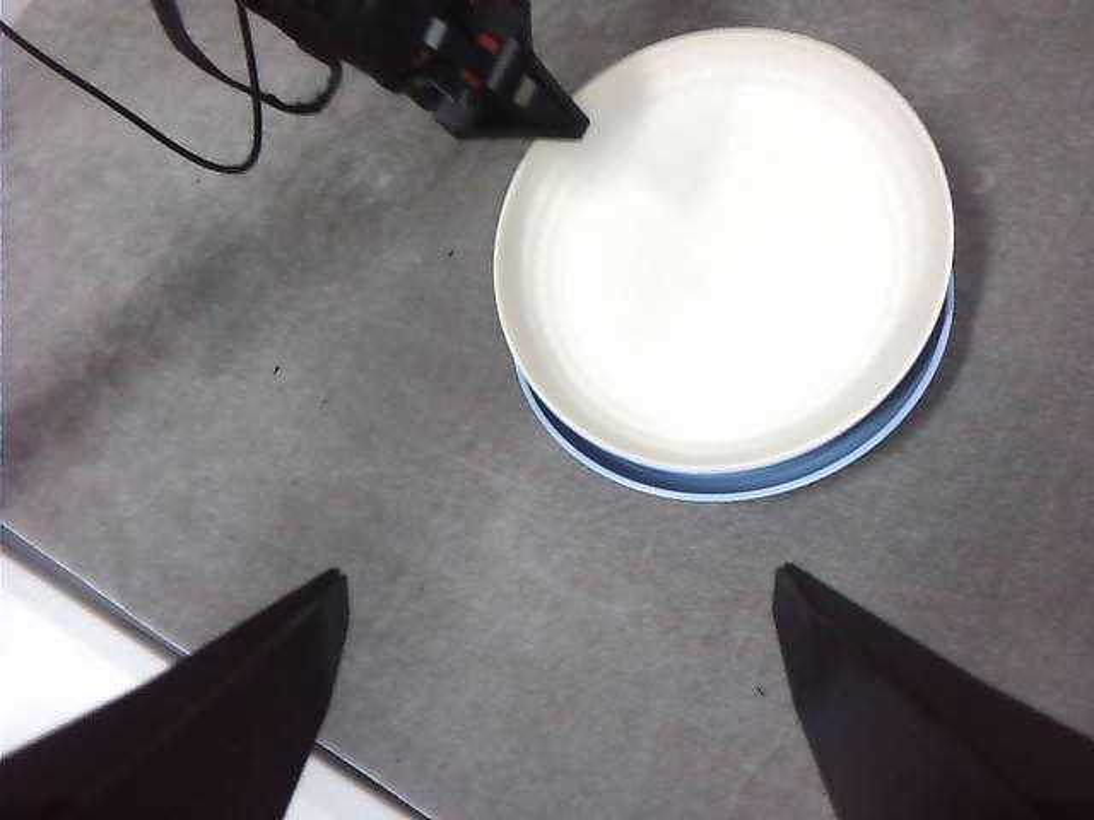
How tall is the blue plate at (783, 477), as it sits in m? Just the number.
0.027
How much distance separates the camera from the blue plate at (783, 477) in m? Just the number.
0.326
